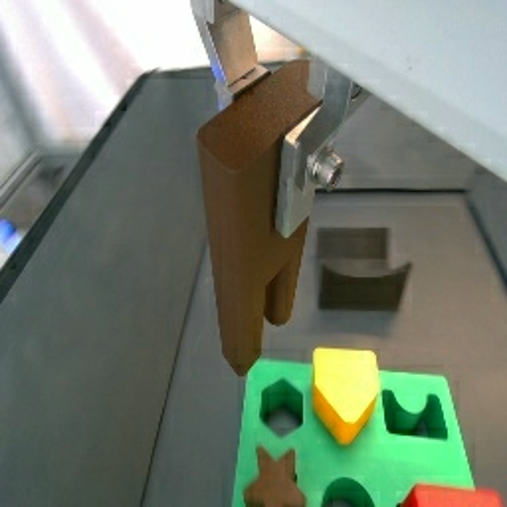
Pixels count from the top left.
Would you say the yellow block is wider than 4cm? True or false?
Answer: True.
